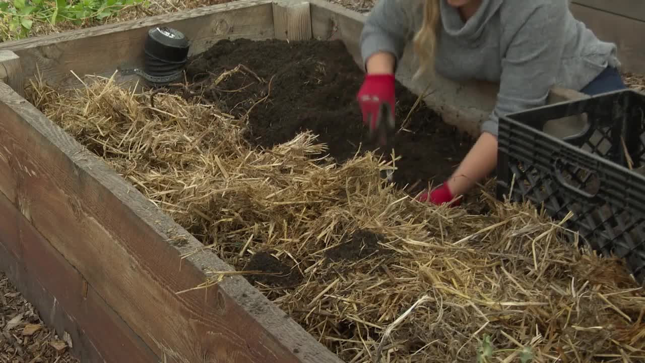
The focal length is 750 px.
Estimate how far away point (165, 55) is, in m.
3.512
